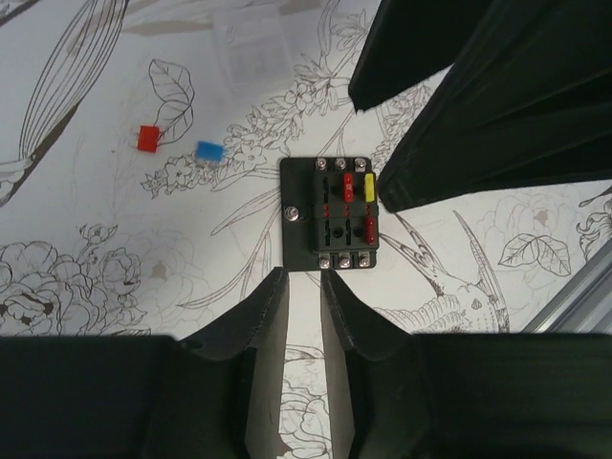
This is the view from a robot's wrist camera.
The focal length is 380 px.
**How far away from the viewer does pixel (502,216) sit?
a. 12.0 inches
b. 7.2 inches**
a

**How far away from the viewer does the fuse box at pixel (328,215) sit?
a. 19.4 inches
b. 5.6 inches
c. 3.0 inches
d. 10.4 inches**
d

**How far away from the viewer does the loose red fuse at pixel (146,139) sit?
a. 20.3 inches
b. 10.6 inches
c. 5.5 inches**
b

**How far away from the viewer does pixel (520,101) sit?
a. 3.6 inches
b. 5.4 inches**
a

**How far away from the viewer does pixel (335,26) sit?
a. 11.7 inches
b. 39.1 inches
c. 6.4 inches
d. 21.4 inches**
a

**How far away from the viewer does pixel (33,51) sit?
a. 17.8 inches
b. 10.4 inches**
b

